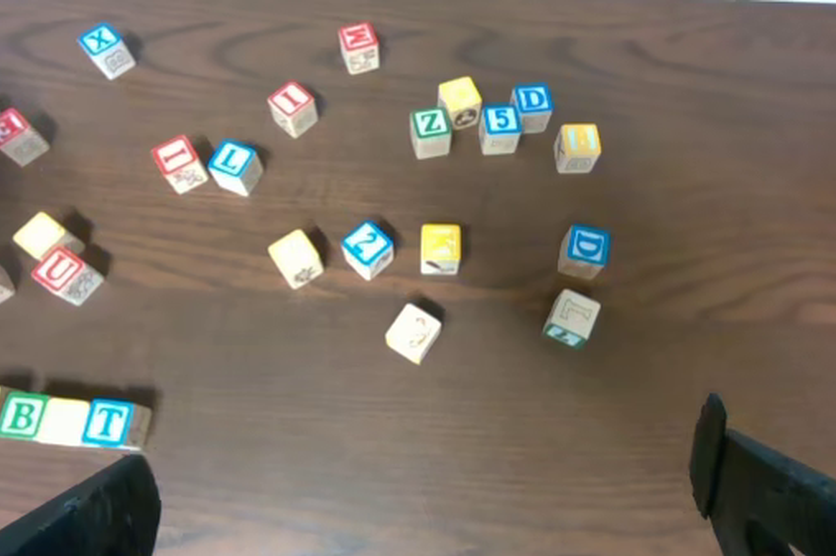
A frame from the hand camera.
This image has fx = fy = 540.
How far should you strafe to line up with the green block at (27,403)?
1. 27.3 centimeters left 2. 27.3 centimeters right
1
Does the direction the gripper faces take it within 5 centimeters of the pale block at (413,331)?
1. No 2. Yes
1
How far should the end effector advance along its axis to be level with the green block at (27,403)?
1. 23.1 centimeters 2. 14.2 centimeters
1
